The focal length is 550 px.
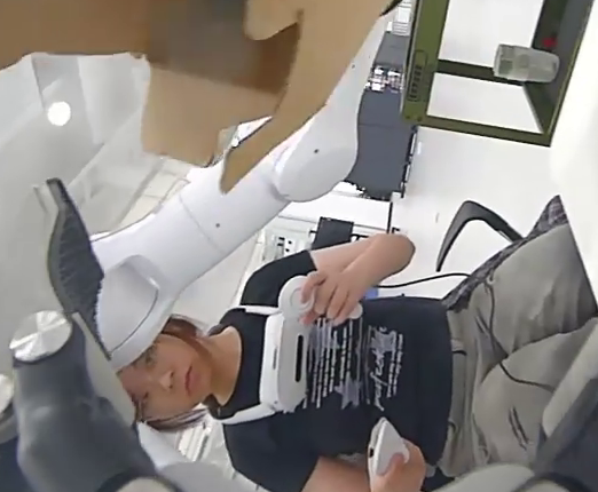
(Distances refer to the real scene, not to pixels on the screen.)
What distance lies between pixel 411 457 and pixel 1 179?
4711 mm

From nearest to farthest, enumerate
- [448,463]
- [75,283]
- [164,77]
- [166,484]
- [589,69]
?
[166,484] < [75,283] < [164,77] < [589,69] < [448,463]

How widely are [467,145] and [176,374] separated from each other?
3.347 metres

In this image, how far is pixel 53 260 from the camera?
0.102m

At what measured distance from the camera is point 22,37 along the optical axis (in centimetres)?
16.8

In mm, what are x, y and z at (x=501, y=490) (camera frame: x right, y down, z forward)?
(22, 28, 65)

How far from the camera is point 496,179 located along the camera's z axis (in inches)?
124.83

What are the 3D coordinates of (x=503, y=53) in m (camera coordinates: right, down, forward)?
(0.449, -0.433, 1.155)

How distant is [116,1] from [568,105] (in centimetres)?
57.8

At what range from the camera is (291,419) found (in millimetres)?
987

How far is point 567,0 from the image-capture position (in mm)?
1106

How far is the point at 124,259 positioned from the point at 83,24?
0.468 m

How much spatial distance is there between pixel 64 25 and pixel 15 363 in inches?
5.14

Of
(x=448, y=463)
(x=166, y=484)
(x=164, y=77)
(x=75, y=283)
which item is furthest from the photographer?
(x=448, y=463)

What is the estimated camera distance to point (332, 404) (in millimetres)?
961

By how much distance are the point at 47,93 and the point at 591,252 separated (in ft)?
17.109

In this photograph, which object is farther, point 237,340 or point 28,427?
point 237,340

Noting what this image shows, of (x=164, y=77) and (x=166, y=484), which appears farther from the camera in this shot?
(x=164, y=77)

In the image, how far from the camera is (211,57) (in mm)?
216

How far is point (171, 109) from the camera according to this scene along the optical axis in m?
0.229

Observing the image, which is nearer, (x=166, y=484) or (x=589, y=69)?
(x=166, y=484)

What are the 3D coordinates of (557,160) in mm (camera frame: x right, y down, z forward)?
(312, -102, 643)

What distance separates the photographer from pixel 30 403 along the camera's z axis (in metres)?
0.076
